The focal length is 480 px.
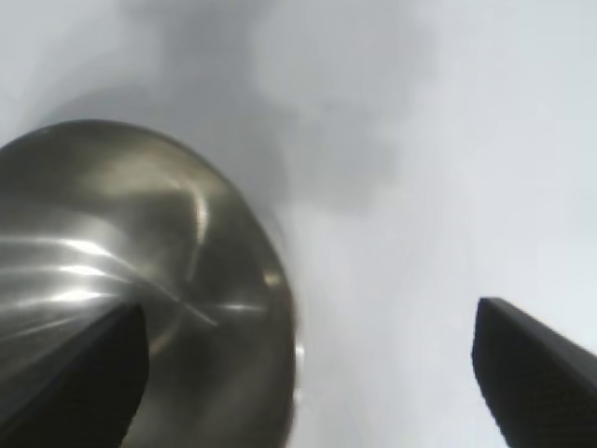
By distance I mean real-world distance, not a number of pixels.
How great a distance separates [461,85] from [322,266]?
0.400 feet

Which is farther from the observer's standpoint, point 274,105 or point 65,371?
point 274,105

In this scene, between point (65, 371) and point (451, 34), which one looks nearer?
point (65, 371)

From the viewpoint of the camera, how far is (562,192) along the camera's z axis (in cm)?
24.5

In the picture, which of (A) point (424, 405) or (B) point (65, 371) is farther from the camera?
(A) point (424, 405)

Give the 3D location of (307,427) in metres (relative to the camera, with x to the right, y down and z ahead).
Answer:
(0.003, 0.120, 0.270)

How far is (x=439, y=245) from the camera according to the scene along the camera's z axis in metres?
0.256

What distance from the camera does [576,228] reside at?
0.244m

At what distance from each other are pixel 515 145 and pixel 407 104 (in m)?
0.059

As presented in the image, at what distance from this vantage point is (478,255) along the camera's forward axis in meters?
0.253

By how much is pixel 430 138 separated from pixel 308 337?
128mm

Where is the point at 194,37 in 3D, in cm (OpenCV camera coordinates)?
(-6.2, -10.2, 28.0)

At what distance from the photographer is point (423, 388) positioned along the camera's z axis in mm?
259

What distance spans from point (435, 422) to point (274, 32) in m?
0.232

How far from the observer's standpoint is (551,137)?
0.245 metres

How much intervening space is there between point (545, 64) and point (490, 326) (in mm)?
186

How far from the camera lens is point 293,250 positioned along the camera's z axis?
0.270m

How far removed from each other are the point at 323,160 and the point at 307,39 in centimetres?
6.8

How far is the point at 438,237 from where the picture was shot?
256 mm

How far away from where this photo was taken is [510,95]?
249mm

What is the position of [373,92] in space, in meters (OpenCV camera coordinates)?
(0.039, -0.066, 0.262)
